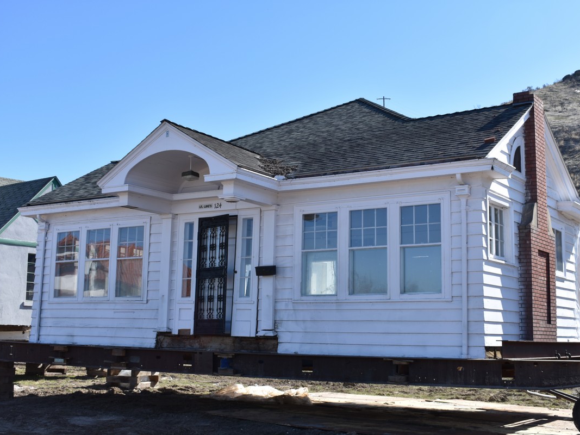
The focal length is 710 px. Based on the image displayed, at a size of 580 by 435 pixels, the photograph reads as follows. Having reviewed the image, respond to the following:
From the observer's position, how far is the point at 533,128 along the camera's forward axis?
1369 cm

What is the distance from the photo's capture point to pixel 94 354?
14956 mm

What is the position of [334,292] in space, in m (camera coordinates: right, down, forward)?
(0.79, 1.33, 12.54)

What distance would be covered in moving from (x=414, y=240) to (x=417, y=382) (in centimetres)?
233

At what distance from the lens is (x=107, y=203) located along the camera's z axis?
15343 mm

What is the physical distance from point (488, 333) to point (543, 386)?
47.5 inches

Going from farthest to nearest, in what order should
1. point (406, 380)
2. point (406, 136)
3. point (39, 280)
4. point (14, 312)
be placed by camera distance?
1. point (14, 312)
2. point (39, 280)
3. point (406, 136)
4. point (406, 380)

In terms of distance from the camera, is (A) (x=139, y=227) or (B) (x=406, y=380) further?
(A) (x=139, y=227)

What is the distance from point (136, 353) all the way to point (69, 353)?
191 centimetres

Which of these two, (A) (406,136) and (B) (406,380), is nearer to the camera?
(B) (406,380)

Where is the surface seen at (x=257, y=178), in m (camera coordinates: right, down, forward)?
(-0.58, -0.70, 12.65)

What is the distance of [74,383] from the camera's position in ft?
63.5

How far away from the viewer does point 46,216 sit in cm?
1683

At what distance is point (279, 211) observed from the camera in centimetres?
1339

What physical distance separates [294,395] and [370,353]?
158 inches

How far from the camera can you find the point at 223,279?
13824mm

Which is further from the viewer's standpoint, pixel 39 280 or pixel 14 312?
pixel 14 312

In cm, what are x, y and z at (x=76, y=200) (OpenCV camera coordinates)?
(-480, -37, 1596)

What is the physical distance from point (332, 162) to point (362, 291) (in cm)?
256

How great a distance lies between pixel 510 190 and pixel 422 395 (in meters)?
6.77

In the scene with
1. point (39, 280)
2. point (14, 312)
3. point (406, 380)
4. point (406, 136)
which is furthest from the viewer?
point (14, 312)

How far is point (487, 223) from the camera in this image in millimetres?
11418

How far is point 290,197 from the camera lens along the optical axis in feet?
43.6
